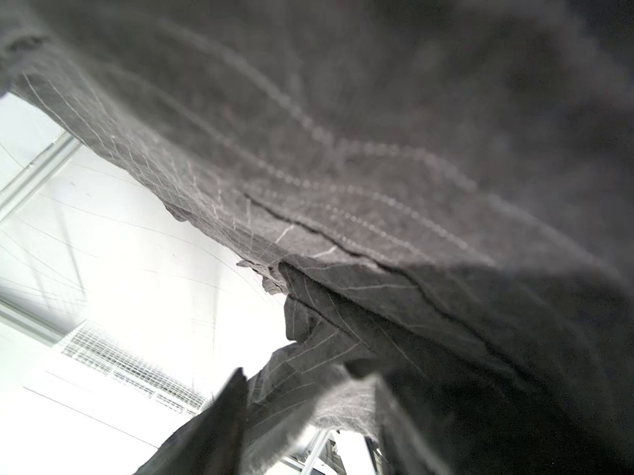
Between point <192, 366> and point <102, 277>, which is nearer the lens? Reply in plain English.
Point <102, 277> is in front.
How distant is point <2, 270> from point <194, 295>? (Unit: centimetres) Reply in plain English.
The distance is about 40.3 cm.
please estimate depth for point <95, 243>
(Unit: centimetres) Reply in plain English.
Somewhere near 62.3 cm.
Which one is less deep in the scene, point <2, 270> or point <113, 419>? Reply in plain English.
Point <2, 270> sits closer.
